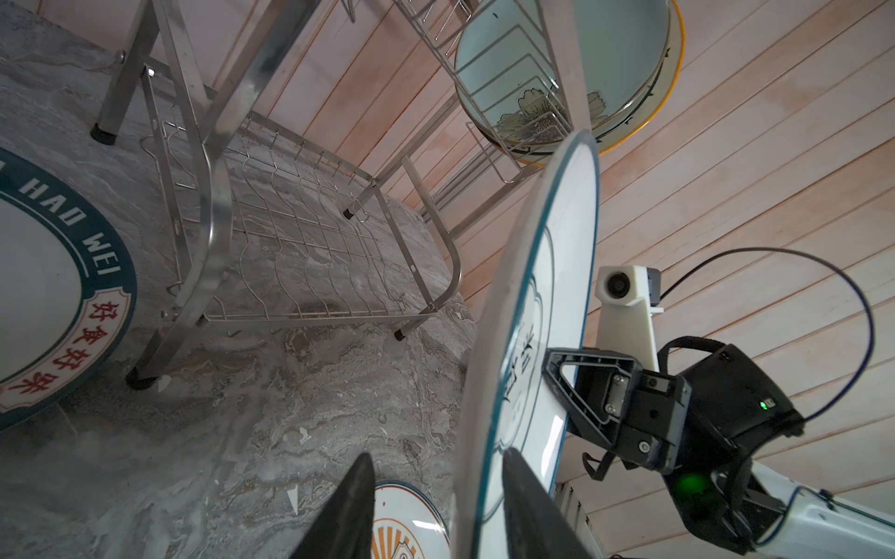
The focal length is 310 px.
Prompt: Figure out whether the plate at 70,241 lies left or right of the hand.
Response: left

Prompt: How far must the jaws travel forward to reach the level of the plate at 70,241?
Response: about 149 millimeters

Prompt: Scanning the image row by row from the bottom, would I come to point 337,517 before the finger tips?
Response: yes

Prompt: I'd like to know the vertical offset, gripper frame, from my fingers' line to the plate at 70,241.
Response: up 15 millimeters

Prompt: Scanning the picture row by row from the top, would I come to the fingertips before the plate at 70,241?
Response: no

